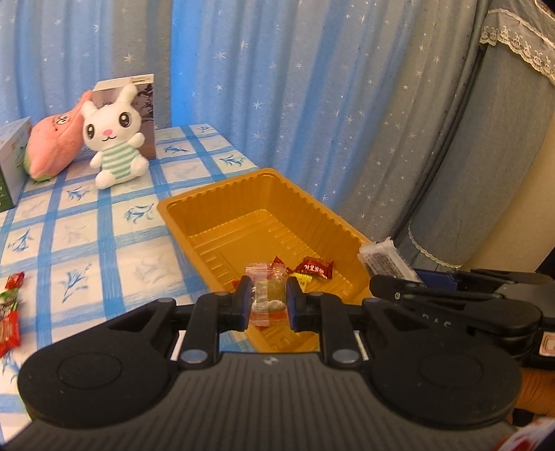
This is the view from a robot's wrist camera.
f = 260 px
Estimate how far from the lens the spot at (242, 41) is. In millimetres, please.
590 mm.
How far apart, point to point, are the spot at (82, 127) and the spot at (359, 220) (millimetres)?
1242 mm.
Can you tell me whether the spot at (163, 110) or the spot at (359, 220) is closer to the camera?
The spot at (163, 110).
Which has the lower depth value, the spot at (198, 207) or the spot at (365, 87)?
The spot at (198, 207).
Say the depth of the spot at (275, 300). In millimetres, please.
131 mm.
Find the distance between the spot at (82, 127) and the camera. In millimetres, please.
419 mm.
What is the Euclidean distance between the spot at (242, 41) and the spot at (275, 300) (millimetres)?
708 mm.
